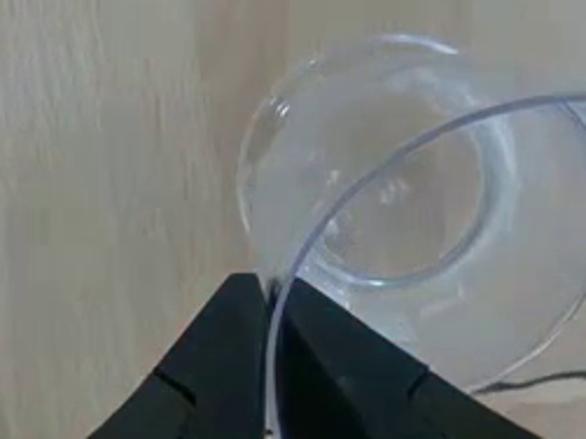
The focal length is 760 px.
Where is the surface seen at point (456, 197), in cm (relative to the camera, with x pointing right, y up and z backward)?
(3.8, 0.5, -18.4)

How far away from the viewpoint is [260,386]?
75 millimetres

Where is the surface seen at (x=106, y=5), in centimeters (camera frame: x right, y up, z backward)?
(-4.4, 5.1, -17.6)

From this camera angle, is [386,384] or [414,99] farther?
[414,99]

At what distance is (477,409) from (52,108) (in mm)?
135

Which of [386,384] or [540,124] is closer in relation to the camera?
[386,384]

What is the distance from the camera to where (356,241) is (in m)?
0.18

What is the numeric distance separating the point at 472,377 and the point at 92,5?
0.405 feet

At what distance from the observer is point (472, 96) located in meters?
0.18

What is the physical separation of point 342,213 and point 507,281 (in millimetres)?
42

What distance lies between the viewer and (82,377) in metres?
0.19

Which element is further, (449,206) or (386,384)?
(449,206)

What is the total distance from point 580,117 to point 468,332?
0.182ft

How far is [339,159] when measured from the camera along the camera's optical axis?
0.599ft

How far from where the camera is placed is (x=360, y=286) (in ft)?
0.59

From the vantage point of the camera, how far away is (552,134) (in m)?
0.18

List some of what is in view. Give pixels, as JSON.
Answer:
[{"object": "glass cup", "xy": [493, 265]}]

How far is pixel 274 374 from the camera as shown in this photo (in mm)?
98
